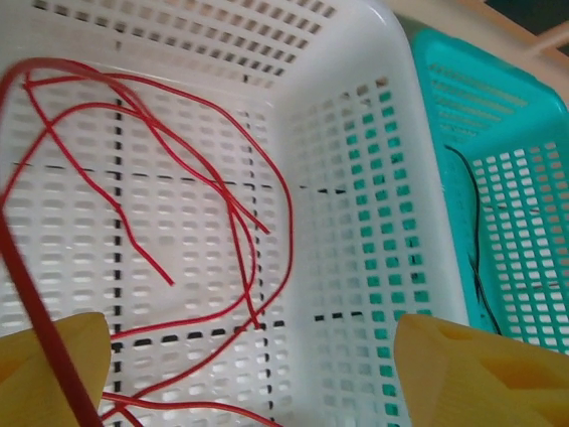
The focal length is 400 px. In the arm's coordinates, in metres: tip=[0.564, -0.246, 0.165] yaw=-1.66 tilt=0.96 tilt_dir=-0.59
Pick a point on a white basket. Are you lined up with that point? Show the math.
White basket: at (254, 28)
Spot straight below the gripper: (92, 330)
Gap right in the picture: about 0.061 m
Gap up in the picture: about 0.179 m
Picture right, in the arm's axes = (cos(yaw), sin(yaw)) = (cos(-1.66), sin(-1.66)) = (-0.089, -0.996)
Picture up, in the arm's axes = (-sin(yaw), cos(yaw)) = (0.996, -0.089)
Move = gap right * picture right + gap up * picture up = 0.061 * (-0.089, -0.996) + 0.179 * (0.996, -0.089) = (0.173, -0.077) m
Goal = tip + move = (0.564, -0.246) + (0.173, -0.077) = (0.737, -0.323) m
Distance to move = sqrt(0.173^2 + (-0.077)^2) = 0.189 m
Lined up (within 0.02 m)? 0.189 >= 0.02, so no
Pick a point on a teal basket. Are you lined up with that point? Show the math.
Teal basket: at (494, 115)
Spot straight below the gripper: (92, 330)
Gap right in the picture: about 0.351 m
Gap up in the picture: about 0.205 m
Picture right, in the arm's axes = (cos(yaw), sin(yaw)) = (cos(-1.66), sin(-1.66)) = (-0.089, -0.996)
Picture up, in the arm's axes = (-sin(yaw), cos(yaw)) = (0.996, -0.089)
Move = gap right * picture right + gap up * picture up = 0.351 * (-0.089, -0.996) + 0.205 * (0.996, -0.089) = (0.173, -0.368) m
Goal = tip + move = (0.564, -0.246) + (0.173, -0.368) = (0.737, -0.614) m
Distance to move = sqrt(0.173^2 + (-0.368)^2) = 0.407 m
Lined up (within 0.02 m)? 0.407 >= 0.02, so no
